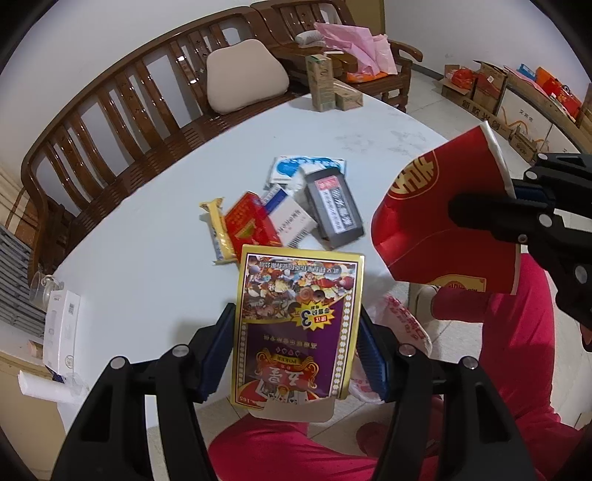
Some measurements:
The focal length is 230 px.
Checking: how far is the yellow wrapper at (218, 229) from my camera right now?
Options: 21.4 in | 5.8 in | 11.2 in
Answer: 11.2 in
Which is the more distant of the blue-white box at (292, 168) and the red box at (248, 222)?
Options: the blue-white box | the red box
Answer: the blue-white box
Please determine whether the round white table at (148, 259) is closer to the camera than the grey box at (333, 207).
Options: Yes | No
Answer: No
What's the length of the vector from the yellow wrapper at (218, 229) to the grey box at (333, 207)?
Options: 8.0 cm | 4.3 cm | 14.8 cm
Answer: 14.8 cm
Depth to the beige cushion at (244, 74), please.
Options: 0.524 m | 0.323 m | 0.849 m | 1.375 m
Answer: 0.849 m
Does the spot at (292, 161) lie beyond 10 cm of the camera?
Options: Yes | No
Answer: Yes
